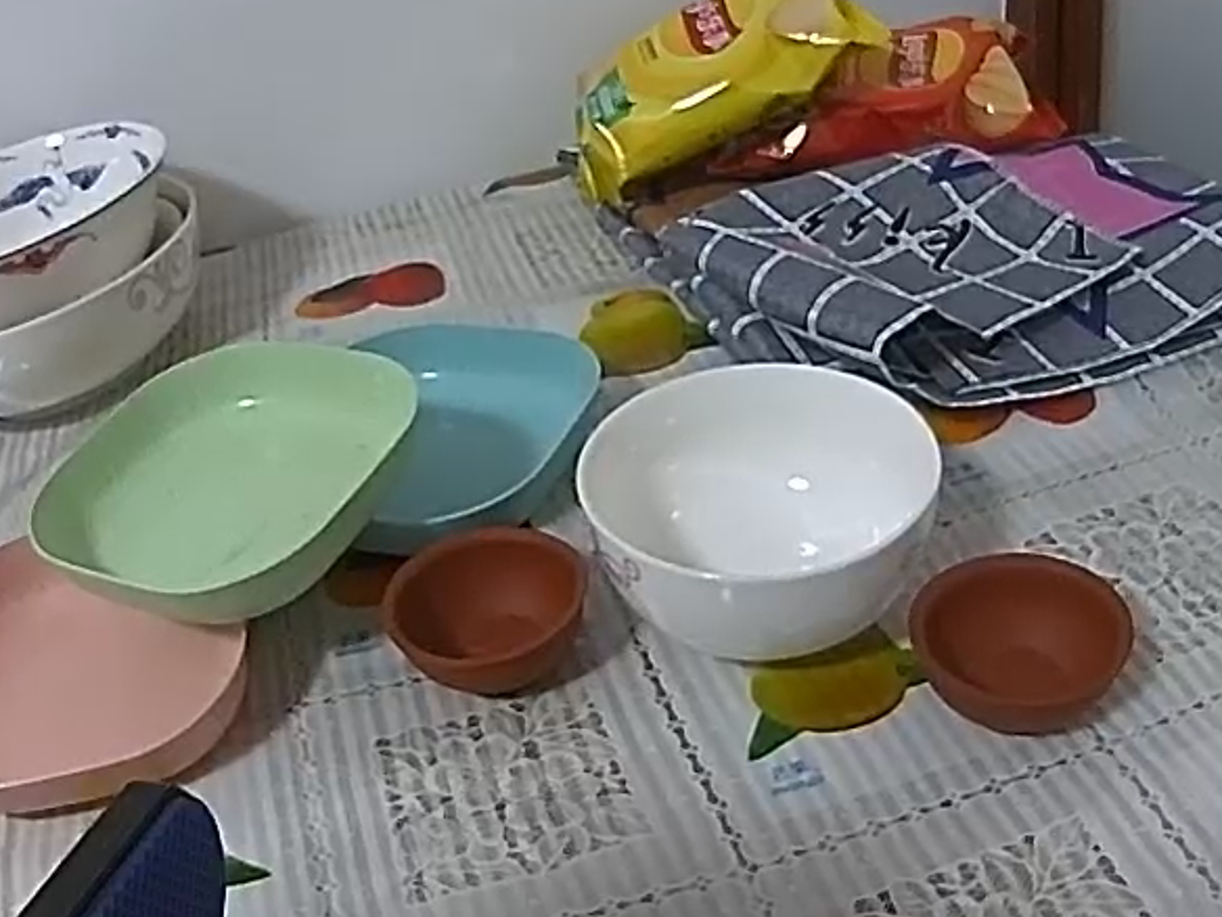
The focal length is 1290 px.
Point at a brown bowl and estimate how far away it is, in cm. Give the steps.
Position in the image: (1020, 641)
Edge pixels: (911, 643), (1130, 643)
Apparent span = 1130 - 911 = 219 px
Actual span ~ 7.2 cm
Distance = focal length * actual span / apparent span = 1290 * 7.2 / 219 = 42.4 cm
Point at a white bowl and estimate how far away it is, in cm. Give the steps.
Position in the image: (752, 499)
Edge pixels: (586, 512), (930, 512)
Apparent span = 930 - 586 = 344 px
Actual span ~ 11.7 cm
Distance = focal length * actual span / apparent span = 1290 * 11.7 / 344 = 43.9 cm
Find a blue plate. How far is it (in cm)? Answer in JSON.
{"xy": [509, 394], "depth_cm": 56.7}
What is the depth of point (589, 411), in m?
0.517
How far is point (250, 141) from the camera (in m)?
0.735
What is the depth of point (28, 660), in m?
0.441
